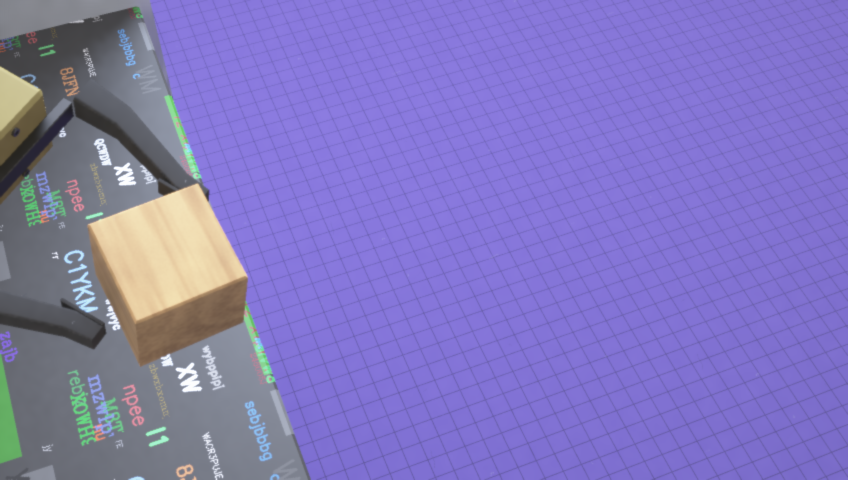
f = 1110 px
Is the camera more than 90 centimetres away from the cube seen at [168, 273]?
No.
distance camera the spot at pixel [695, 464]
Report lengths in cm.
About 140.2 centimetres.
Could you check which is nearer to the camera, the spot at pixel [196, 273] or the spot at pixel [99, 212]?
The spot at pixel [196, 273].
Give the depth of the spot at pixel [389, 440] relative to the camera. Report lengths in cm.
About 141.4 centimetres.
When you look at this photo, can you tell me which of the two, the spot at pixel [727, 230] or the spot at pixel [21, 310], is positioned farther away from the camera that took it?
The spot at pixel [727, 230].
What's the depth to the spot at pixel [62, 324], in cm?
About 52.5 centimetres.
